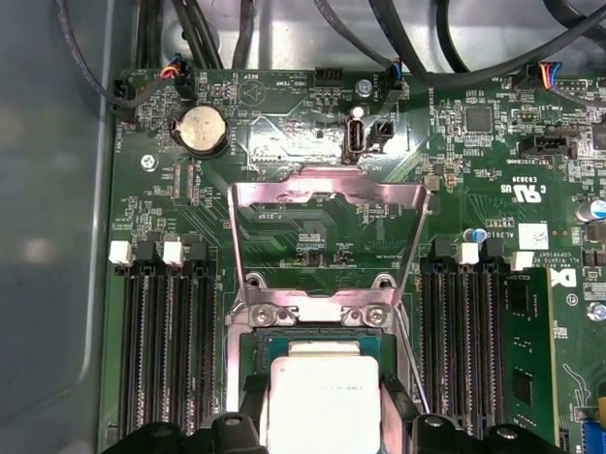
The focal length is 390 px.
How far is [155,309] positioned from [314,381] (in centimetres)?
7.1

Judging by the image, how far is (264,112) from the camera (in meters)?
0.17

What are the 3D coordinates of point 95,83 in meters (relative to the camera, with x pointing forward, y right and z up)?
(0.143, -0.078, 0.054)

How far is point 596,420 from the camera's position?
159 mm

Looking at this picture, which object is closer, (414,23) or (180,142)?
(180,142)

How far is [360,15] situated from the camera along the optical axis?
0.19 m

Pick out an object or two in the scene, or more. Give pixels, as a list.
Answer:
- cpu cover (328,190)

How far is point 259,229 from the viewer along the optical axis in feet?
0.54

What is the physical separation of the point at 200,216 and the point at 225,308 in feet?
0.13

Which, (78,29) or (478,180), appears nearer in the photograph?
(78,29)

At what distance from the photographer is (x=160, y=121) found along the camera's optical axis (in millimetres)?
170

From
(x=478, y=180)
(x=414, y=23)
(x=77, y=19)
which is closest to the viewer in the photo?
(x=77, y=19)

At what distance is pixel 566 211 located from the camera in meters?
0.17

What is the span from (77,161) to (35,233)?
3.6cm

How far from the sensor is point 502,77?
17.6 cm

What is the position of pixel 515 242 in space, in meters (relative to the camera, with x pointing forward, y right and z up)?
(0.168, 0.093, -0.007)

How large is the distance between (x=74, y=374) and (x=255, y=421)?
0.08 meters

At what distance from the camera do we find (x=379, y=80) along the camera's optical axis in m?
0.17
